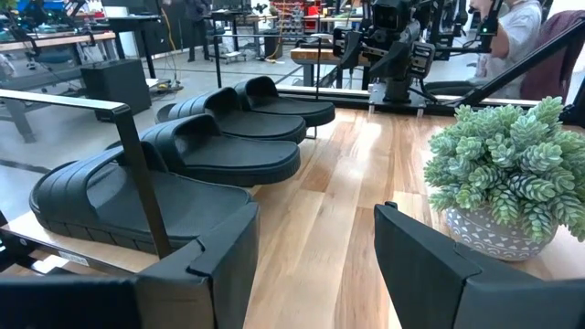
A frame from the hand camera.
**Question:** Pixel 323,308: how much farther than the shelf at 144,183 in m?
**Answer:** 0.084m.

**Question:** How far off is pixel 377,22 from whoever took this picture in m?
**Answer:** 0.490m.

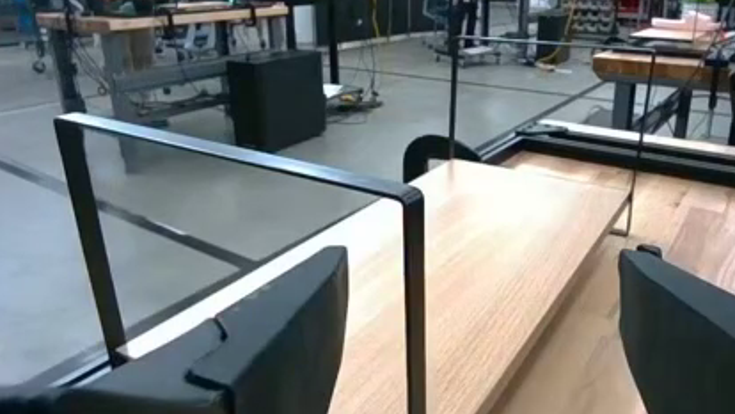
**Question:** Pixel 265,86: how much farther than pixel 96,263 in m?
**Answer:** 3.291m.

**Question:** How far off is pixel 233,50 from whoever took this picture in m?
**Answer:** 4.017m.

